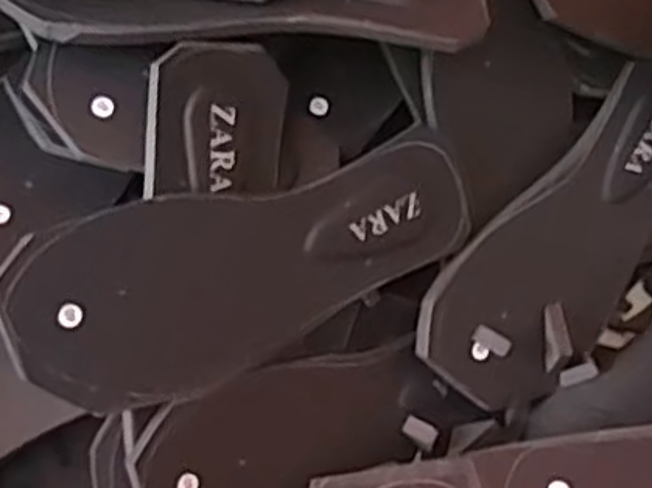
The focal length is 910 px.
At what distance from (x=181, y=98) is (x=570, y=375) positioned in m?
0.283

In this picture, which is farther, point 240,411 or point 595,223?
point 595,223

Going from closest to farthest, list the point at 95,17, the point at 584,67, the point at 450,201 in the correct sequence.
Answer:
the point at 95,17, the point at 450,201, the point at 584,67

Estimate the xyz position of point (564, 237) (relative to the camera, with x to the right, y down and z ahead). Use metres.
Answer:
(0.146, -0.004, 0.553)

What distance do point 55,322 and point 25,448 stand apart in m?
0.158

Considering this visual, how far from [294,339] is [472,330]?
0.357 ft

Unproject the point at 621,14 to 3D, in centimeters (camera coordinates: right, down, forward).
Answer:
(18.1, -14.1, 55.2)

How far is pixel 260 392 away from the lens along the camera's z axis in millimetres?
484

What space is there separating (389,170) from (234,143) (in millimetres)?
90

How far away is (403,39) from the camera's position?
47.9 cm

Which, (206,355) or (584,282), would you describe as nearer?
(206,355)

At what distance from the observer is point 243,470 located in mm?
479

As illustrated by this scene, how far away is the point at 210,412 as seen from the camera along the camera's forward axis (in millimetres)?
470

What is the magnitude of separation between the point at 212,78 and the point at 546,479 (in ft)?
0.905

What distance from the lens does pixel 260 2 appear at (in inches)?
18.57

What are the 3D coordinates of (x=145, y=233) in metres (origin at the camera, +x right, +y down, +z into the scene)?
(-0.088, -0.005, 0.448)

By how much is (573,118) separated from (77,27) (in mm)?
306

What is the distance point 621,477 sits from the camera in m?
0.484

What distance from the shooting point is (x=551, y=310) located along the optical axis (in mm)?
545

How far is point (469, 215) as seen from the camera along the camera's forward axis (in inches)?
21.01

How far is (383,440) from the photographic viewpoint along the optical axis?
0.525 meters

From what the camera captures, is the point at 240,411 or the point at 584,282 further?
the point at 584,282

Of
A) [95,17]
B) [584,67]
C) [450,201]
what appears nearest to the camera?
[95,17]
